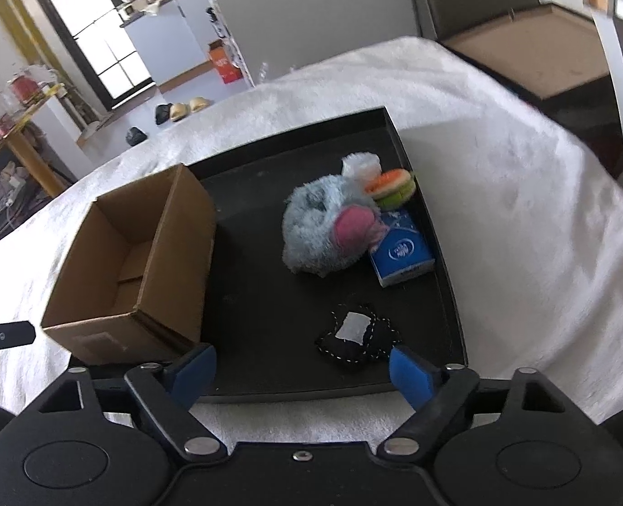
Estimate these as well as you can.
Point to a small burger-shaped toy, then give the depth in millimeters. (391, 188), 298 millimetres
